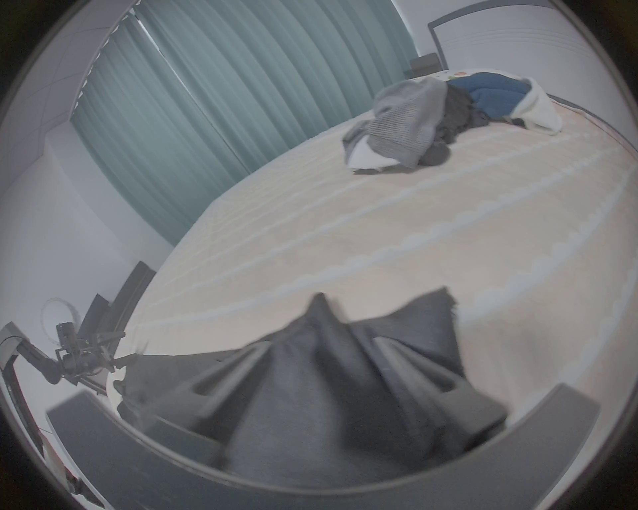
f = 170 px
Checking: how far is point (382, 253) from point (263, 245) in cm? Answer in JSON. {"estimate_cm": 19.4}
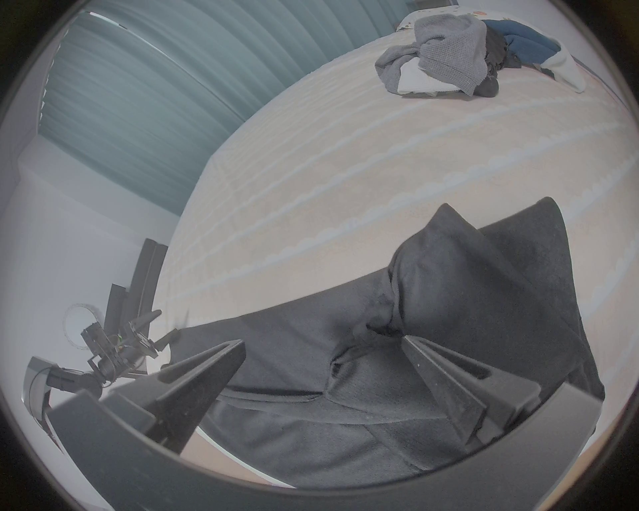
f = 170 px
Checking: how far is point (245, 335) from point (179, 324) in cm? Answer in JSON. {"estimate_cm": 31.7}
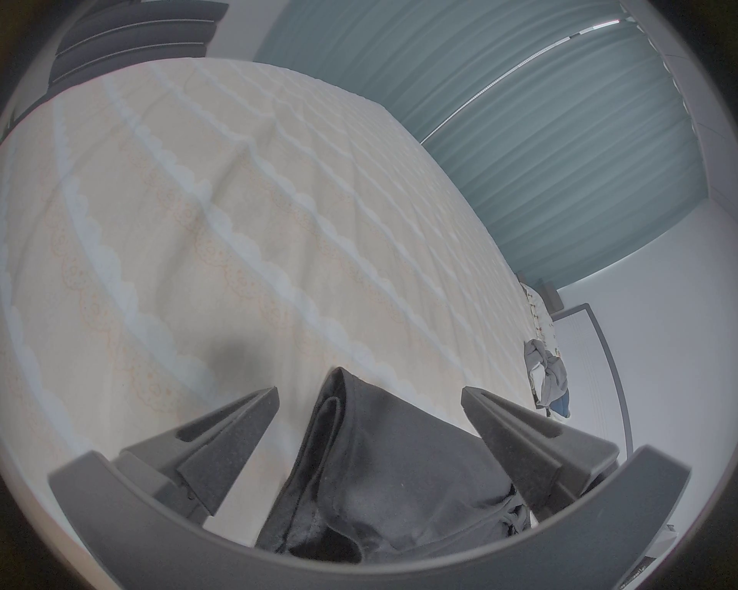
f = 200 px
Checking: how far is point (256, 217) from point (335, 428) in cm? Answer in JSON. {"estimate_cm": 15.7}
